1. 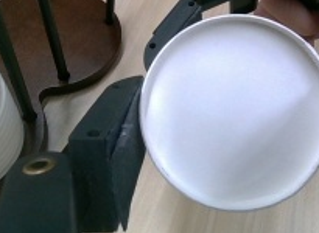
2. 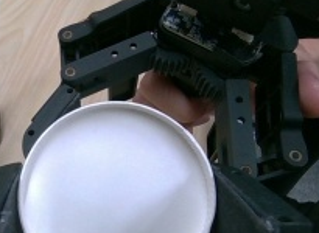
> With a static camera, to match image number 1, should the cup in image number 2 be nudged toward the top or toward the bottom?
toward the top
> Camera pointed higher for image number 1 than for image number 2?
no
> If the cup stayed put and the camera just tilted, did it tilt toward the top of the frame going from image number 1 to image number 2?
yes
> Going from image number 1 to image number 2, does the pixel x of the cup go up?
no
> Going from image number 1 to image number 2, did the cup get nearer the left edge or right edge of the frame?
left edge
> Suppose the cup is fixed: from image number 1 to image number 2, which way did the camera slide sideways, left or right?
right
